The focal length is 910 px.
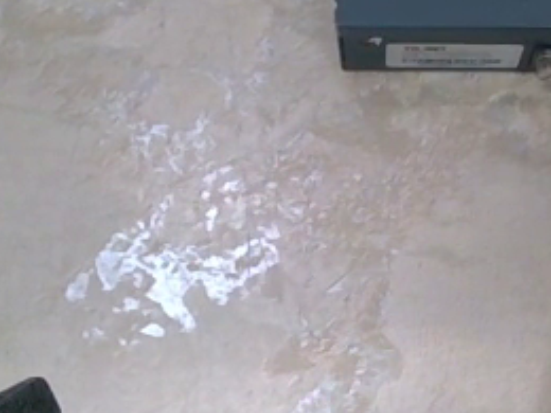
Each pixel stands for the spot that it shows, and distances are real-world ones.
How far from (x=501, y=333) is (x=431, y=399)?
35mm

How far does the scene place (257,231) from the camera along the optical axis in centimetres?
34.4

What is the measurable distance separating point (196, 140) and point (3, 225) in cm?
7.8

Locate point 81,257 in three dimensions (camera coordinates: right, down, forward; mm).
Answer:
(-70, 19, 349)

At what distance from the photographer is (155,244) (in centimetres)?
34.7

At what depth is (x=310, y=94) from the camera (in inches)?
14.00

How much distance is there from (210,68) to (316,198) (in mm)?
67

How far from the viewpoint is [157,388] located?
0.333 meters

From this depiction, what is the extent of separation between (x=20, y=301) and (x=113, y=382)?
0.047m

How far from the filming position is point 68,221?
354 mm

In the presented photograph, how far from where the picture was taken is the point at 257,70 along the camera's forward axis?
361 mm

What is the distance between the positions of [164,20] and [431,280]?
0.485ft

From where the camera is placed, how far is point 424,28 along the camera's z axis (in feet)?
1.022

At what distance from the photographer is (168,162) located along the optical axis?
0.355 m

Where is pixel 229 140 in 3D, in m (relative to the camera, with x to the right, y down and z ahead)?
(-0.016, -0.025, 0.354)

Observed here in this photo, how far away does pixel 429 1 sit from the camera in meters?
0.312

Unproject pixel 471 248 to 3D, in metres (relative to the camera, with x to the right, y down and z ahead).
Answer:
(0.073, 0.016, 0.332)

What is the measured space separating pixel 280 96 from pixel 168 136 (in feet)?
0.150
